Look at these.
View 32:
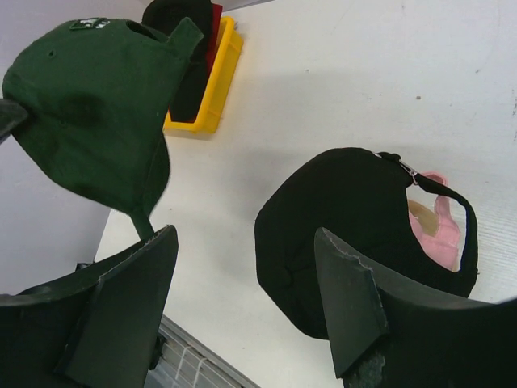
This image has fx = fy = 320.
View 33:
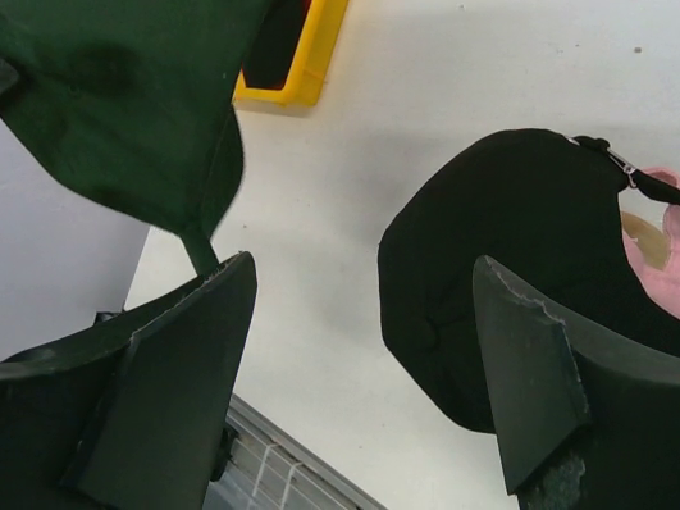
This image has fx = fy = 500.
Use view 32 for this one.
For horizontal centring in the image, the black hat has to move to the left.
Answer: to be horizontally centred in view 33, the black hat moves left.
